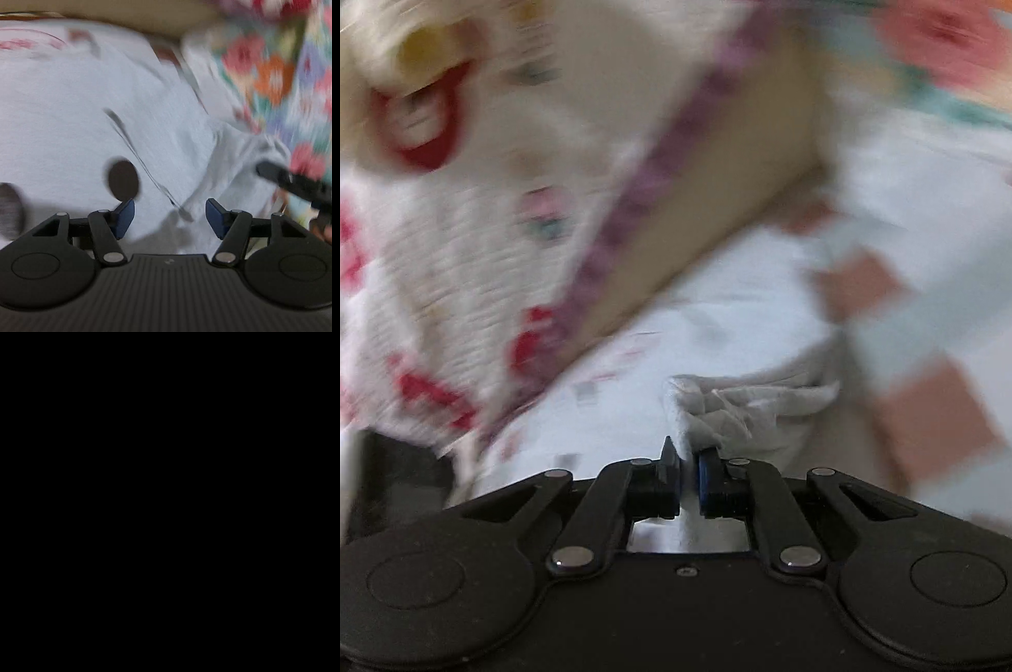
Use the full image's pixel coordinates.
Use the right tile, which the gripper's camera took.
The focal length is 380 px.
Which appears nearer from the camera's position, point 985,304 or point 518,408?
point 985,304

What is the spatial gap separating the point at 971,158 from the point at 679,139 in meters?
0.292

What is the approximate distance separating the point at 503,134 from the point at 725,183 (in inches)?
11.26

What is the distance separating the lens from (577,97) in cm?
36.2

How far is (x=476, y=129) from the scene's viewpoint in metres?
0.395

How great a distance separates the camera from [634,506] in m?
0.091

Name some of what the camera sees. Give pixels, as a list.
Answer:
- grey fabric [741, 403]

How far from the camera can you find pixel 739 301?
36.4 centimetres

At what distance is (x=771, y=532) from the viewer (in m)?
0.061

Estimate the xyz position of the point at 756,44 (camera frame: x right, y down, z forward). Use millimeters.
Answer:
(75, -284, 289)

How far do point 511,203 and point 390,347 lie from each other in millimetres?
482

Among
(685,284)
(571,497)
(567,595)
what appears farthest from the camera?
(685,284)

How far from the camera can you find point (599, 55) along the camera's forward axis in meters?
0.327

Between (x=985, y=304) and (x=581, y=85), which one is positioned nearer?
(x=985, y=304)

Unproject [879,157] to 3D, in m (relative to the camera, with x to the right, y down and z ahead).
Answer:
(0.205, -0.186, 0.323)

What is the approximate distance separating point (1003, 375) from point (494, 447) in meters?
0.816

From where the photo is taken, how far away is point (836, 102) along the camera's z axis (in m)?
0.333

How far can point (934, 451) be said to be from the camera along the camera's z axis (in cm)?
15.4
